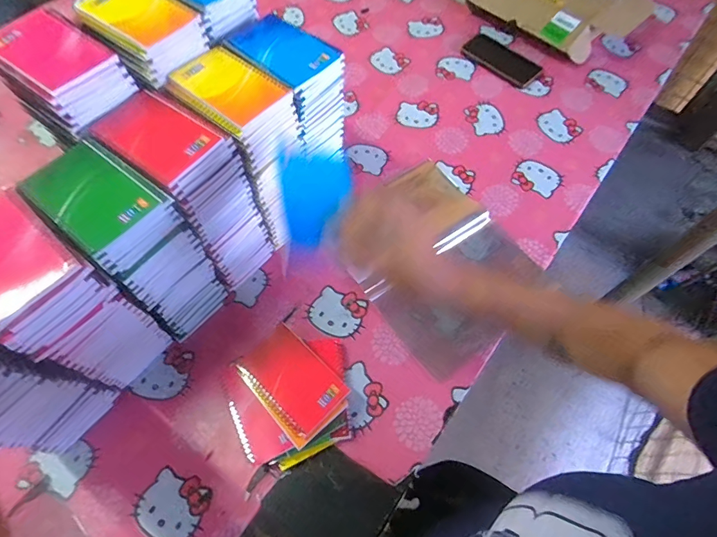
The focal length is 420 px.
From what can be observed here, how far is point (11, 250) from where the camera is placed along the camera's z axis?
384mm

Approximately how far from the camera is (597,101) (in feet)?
2.859

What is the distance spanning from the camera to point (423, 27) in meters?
0.950

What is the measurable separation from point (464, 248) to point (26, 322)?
0.567 metres

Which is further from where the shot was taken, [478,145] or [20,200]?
[478,145]

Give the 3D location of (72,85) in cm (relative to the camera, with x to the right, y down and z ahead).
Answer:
(-30.4, -19.4, 44.6)

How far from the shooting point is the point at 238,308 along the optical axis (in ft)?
2.063

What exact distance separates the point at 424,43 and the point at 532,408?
1.196 m

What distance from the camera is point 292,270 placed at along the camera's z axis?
663 mm

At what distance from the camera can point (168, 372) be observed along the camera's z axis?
58.4cm

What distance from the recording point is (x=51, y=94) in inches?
17.24

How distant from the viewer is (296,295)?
2.106ft

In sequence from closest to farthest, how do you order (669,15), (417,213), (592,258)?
(417,213)
(669,15)
(592,258)

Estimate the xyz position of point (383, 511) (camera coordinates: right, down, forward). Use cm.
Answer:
(3.1, 29.9, 51.6)

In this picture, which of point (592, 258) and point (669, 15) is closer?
point (669, 15)

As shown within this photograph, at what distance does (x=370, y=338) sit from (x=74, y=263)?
1.233 ft

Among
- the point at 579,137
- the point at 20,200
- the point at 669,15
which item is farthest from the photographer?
the point at 669,15

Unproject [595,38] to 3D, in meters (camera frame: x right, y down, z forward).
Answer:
(0.505, -0.489, 0.895)

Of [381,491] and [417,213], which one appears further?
[417,213]

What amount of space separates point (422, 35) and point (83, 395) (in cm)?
93.7

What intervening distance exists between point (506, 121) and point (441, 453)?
1060mm

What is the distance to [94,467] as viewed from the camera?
0.530 meters
